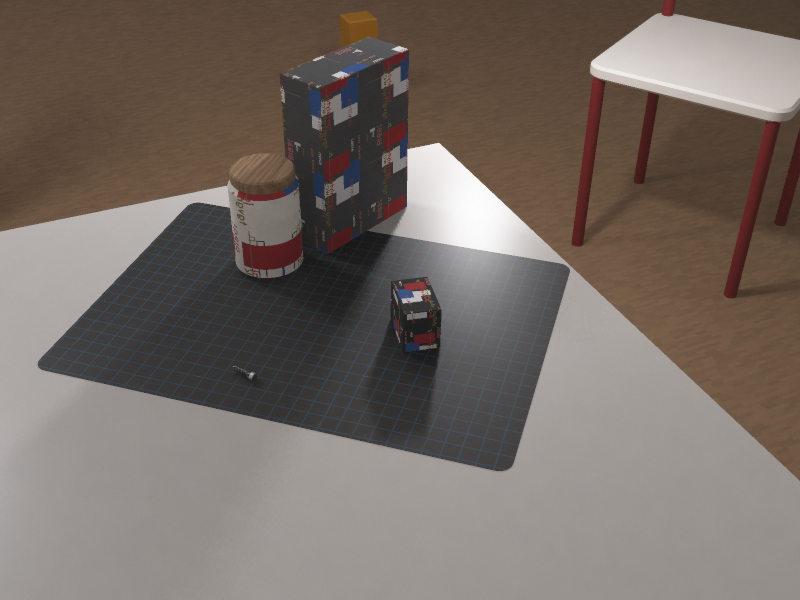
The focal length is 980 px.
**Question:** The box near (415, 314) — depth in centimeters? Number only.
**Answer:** 100.0

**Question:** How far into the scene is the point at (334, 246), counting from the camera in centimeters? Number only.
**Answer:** 118.3

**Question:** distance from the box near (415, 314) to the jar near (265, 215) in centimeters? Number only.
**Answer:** 21.2

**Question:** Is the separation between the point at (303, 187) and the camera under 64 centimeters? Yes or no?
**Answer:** no

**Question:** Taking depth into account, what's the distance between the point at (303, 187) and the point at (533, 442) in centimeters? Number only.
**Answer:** 42.6

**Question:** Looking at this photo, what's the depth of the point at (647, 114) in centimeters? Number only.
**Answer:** 251.0

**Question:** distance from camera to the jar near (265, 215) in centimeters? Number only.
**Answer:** 107.8

